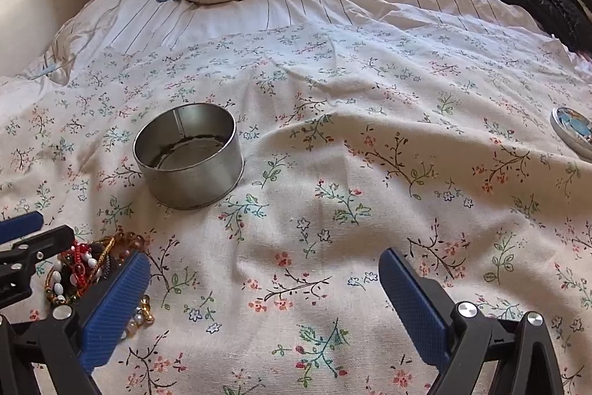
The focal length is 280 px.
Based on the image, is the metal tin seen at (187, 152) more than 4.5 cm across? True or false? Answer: true
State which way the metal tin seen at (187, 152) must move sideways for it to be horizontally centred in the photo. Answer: right
